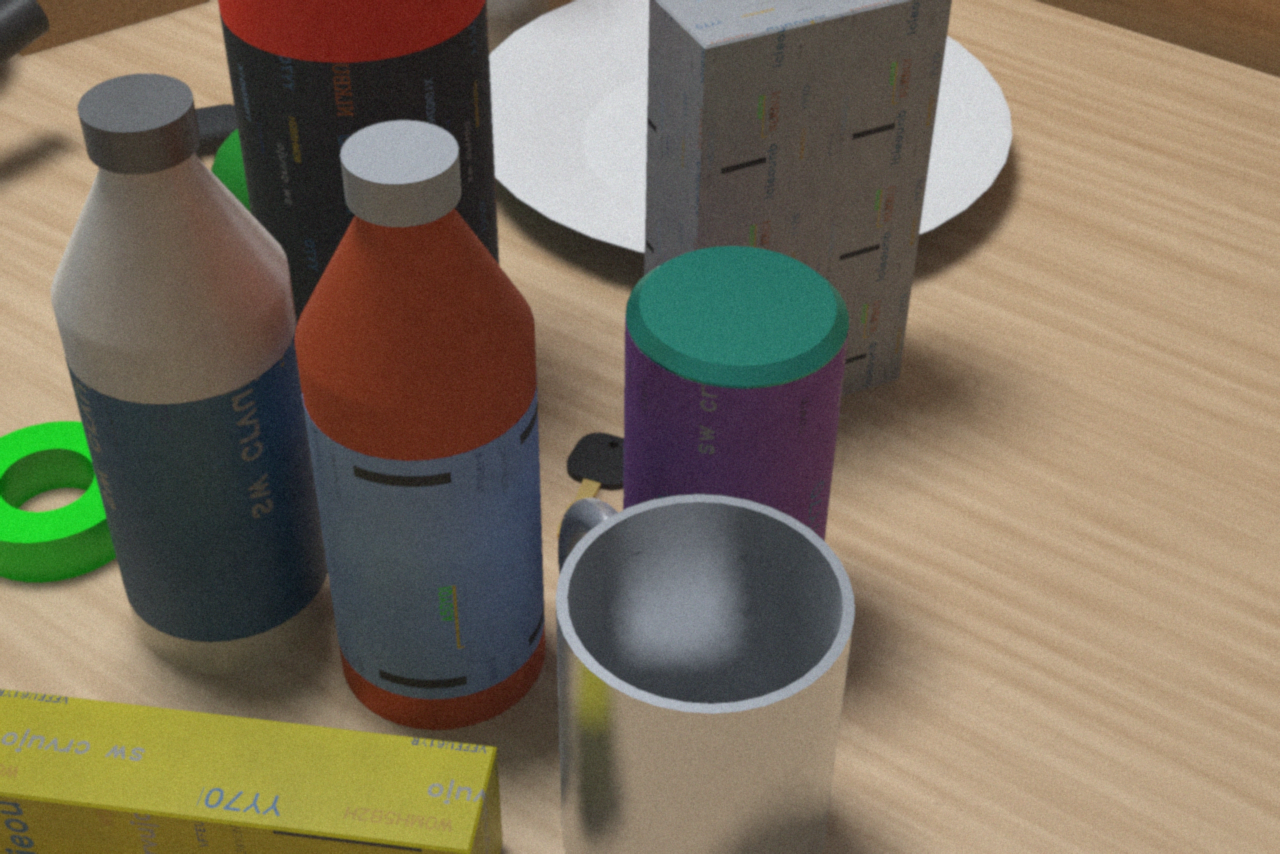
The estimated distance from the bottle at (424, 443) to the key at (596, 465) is 17.2 cm.
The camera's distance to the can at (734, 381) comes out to 50.2 cm.
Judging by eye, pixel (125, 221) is 47.9 cm from the camera.
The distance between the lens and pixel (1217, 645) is 58.9 cm.
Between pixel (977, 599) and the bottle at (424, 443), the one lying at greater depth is pixel (977, 599).
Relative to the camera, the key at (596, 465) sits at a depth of 64.6 cm.
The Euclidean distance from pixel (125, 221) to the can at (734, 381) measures 17.2 cm.
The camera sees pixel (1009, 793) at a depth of 54.2 cm.
